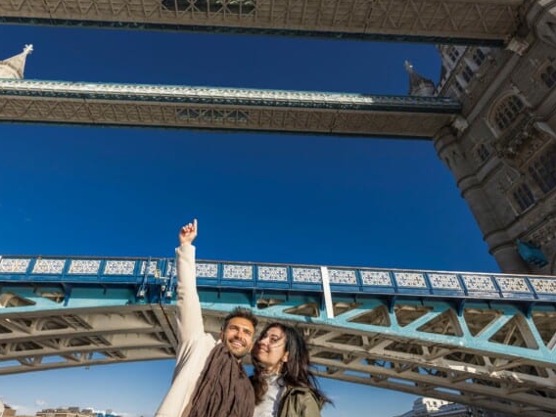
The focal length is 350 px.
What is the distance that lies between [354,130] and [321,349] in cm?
2211

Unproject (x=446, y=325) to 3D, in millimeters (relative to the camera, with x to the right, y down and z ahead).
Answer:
(7487, 5320, 16710)

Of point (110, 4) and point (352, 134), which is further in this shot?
point (352, 134)

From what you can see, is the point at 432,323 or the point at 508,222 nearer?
the point at 432,323

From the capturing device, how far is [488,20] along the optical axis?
24896 millimetres

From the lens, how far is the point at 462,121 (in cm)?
2820

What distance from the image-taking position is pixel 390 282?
1441 centimetres

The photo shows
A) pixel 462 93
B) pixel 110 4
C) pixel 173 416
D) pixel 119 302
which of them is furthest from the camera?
pixel 462 93

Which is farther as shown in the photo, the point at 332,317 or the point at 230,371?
the point at 332,317

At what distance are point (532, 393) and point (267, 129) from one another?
81.3ft

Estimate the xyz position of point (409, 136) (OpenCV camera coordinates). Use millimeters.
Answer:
(11406, -6319, 32826)

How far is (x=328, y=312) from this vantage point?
43.0 ft

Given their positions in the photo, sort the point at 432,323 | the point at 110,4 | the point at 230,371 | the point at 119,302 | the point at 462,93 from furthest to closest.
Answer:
the point at 462,93 > the point at 110,4 > the point at 432,323 > the point at 119,302 > the point at 230,371

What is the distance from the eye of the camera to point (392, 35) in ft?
88.1

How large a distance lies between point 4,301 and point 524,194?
92.5 feet

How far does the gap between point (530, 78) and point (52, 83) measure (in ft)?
107

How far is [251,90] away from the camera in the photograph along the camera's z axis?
28105 mm

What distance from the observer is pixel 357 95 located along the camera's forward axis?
29.1 meters

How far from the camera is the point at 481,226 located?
25506 millimetres

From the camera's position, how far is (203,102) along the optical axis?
90.8ft

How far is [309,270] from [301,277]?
0.50 m

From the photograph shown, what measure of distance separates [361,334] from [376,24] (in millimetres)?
22021

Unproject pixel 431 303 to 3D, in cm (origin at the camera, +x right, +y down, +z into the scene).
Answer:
(595, 381, 1461)
